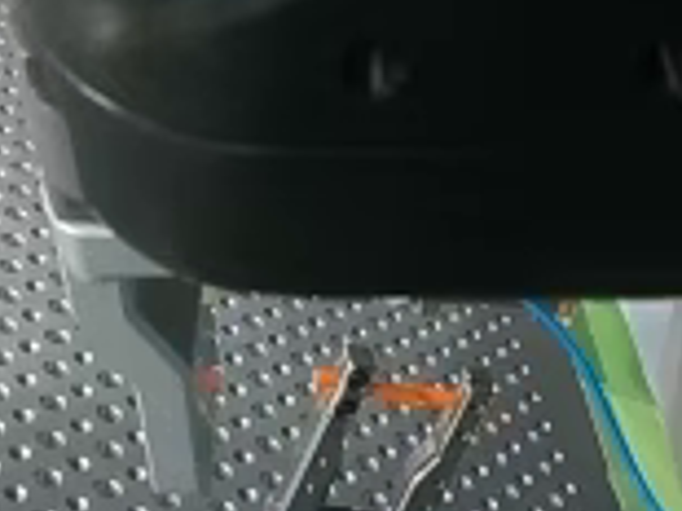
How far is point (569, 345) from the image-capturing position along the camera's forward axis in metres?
0.638

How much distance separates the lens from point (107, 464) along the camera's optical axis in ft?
1.480

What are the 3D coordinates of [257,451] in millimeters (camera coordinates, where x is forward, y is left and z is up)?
(486, 31, -72)

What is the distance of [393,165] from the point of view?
8.6 cm

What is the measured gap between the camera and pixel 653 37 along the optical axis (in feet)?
0.261

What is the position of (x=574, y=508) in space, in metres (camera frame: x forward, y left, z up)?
(0.526, -0.093, -0.101)

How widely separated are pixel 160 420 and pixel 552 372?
47.1cm

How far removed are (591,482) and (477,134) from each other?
48.4cm

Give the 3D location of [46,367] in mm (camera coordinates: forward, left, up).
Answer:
(487, 108, -41)

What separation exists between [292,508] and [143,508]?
7.48 inches

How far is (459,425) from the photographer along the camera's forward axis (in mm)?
257

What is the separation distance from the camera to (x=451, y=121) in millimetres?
83

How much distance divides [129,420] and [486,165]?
15.91 inches

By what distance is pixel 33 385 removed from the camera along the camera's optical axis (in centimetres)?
47.3

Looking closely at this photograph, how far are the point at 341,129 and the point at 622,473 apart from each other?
0.501 m

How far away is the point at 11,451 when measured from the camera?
0.442 meters

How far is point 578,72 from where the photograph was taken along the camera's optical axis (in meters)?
0.081
